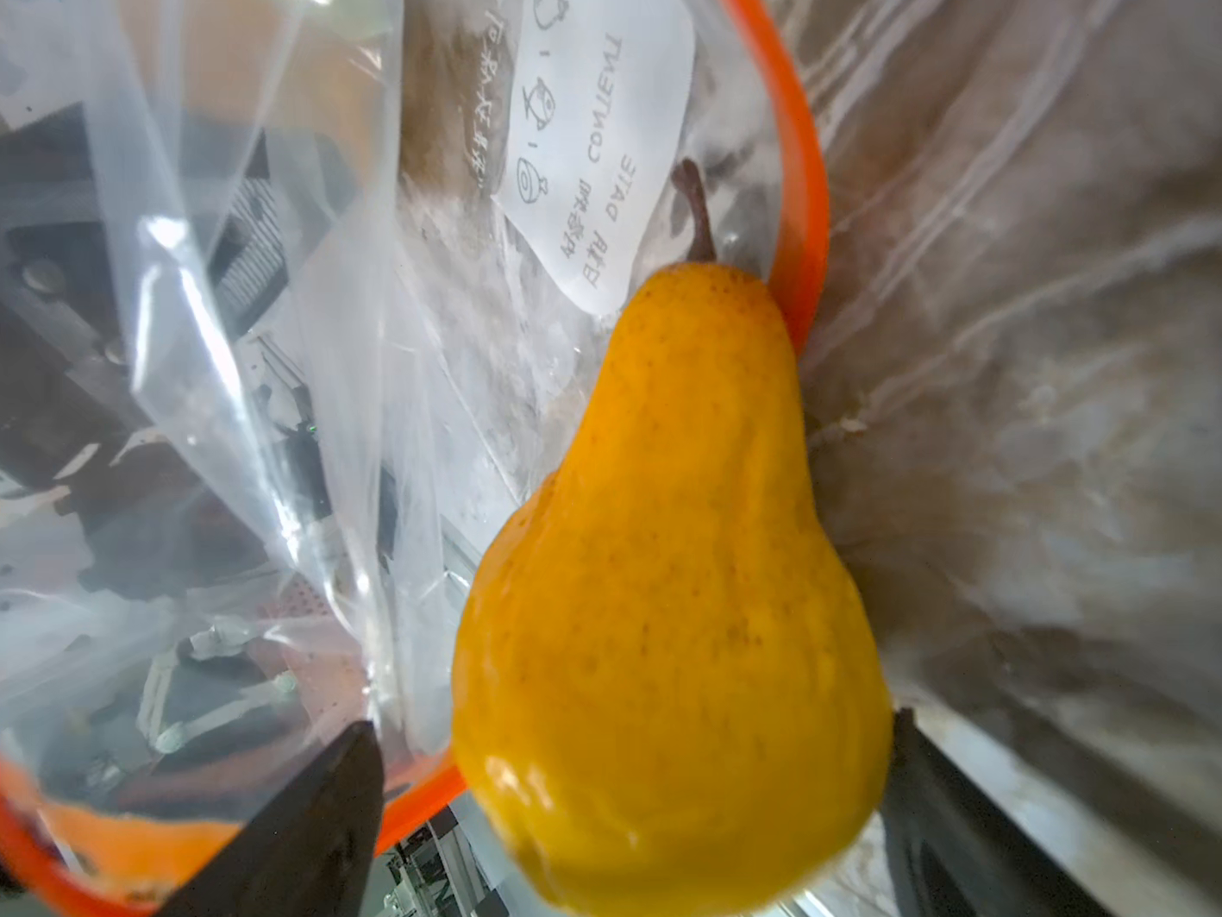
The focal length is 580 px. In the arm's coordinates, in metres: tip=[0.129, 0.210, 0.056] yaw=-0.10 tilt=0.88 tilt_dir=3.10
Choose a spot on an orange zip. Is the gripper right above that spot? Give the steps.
Orange zip: at (797, 132)
Spot straight below the gripper: (634, 750)
Error right in the picture ≈ -0.014 m (measured parallel to the ground, though from here the point appears right of the landing spot)
Error up in the picture ≈ 0.083 m
Picture right, in the arm's axes = (cos(yaw), sin(yaw)) = (cos(-0.10), sin(-0.10)) = (0.995, -0.100)
Picture up, in the arm's axes = (-sin(yaw), cos(yaw)) = (0.100, 0.995)
Move = error right × picture right + error up × picture up = -0.014 × (0.995, -0.100) + 0.083 × (0.100, 0.995) = (-0.006, 0.084) m
New position = tip + move = (0.129, 0.210) + (-0.006, 0.084) = (0.123, 0.294) m
Distance to move = √((-0.006)² + 0.084²) = 0.084 m
Lined up (within 0.02 m)? 0.084 ≥ 0.02, so no
